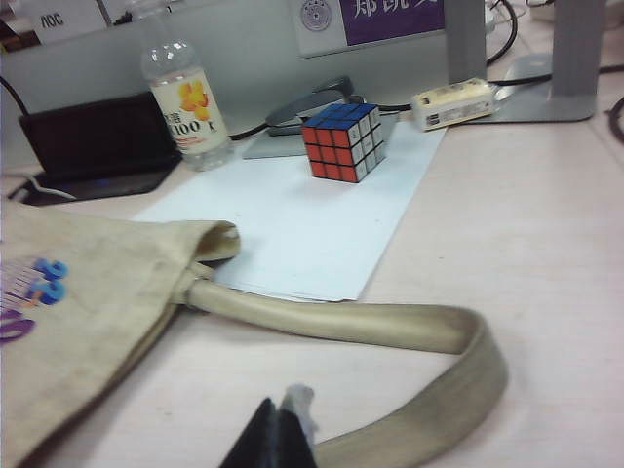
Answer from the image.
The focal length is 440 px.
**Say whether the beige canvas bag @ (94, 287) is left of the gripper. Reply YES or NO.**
YES

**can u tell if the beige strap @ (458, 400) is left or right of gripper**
From what I can see, right.

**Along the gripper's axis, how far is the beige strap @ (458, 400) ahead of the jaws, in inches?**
Something like 3.0 in.

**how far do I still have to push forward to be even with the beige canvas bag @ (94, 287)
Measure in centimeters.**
21.3 cm along the approach axis.

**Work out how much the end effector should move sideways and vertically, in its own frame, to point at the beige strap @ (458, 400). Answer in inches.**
The in-plane displacement from the gripper axis to the beige strap @ (458, 400) amounts to 2.9 in to the right and 3.7 in down.

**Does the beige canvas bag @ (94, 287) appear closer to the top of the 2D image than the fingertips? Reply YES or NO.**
YES.

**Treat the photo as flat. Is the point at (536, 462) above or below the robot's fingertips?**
In the photo, the point at (536, 462) is below the robot's fingertips.

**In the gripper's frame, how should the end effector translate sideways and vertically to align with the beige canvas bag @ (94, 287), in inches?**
Go 6.8 in to the left and 5.5 in down.

